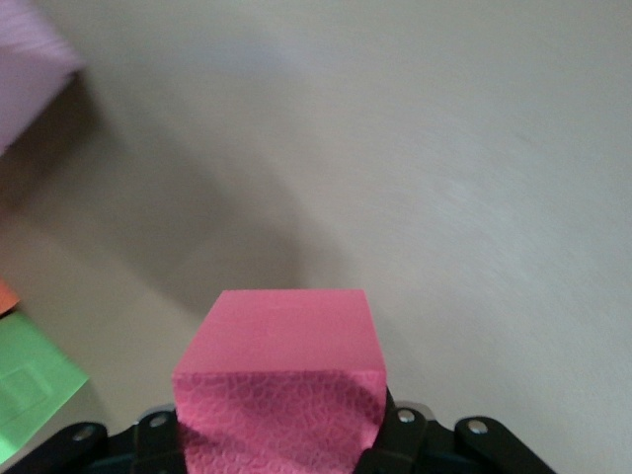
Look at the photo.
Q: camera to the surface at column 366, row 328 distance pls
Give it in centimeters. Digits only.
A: 12.4
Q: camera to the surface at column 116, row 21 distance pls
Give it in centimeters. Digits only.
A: 18.7
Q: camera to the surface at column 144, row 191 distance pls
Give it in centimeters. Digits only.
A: 20.7
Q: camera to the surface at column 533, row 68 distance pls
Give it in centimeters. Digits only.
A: 18.6
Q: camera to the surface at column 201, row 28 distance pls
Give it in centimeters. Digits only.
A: 18.6
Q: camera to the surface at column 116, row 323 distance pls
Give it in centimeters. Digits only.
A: 23.0
